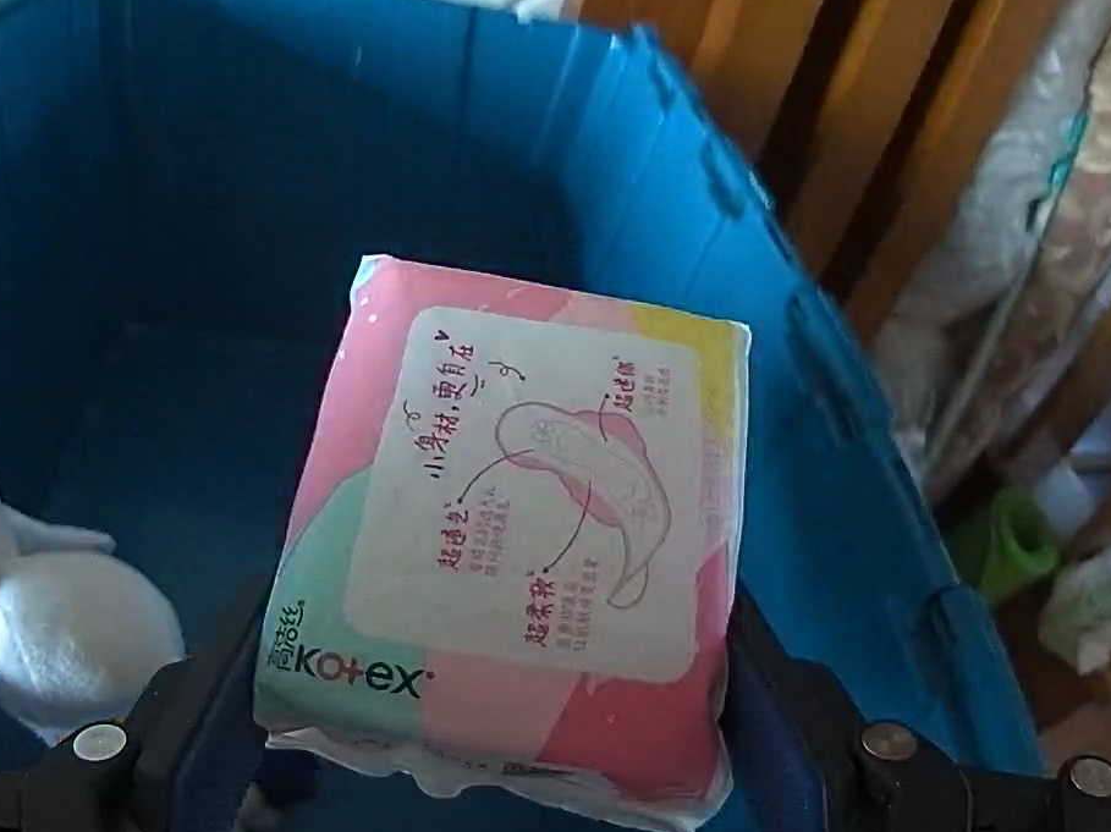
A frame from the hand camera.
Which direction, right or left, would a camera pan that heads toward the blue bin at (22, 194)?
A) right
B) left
B
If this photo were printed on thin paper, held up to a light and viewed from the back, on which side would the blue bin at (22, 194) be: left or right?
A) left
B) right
B
